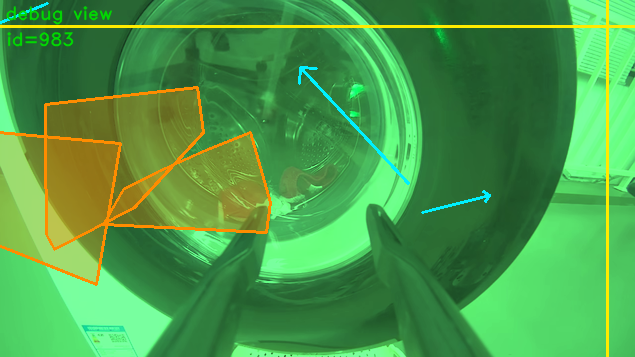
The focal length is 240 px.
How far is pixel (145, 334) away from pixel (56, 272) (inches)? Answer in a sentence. A straight line from pixel (145, 334) to pixel (56, 272) would be 6.6 inches long.
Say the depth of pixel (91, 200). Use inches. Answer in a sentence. From where the picture was taken, pixel (91, 200) is about 9.8 inches away.
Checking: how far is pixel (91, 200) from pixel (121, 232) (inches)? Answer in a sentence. From pixel (91, 200) to pixel (121, 232) it is 1.9 inches.
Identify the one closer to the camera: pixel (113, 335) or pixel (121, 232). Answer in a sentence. Of the two, pixel (113, 335) and pixel (121, 232), the one nearest the camera is pixel (121, 232).
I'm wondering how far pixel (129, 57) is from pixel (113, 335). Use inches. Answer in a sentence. Measured point to point, pixel (113, 335) and pixel (129, 57) are 17.4 inches apart.
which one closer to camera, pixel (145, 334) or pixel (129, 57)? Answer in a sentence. Measured from the camera, the closer of pixel (145, 334) and pixel (129, 57) is pixel (129, 57).
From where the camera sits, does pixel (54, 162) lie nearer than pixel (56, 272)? yes
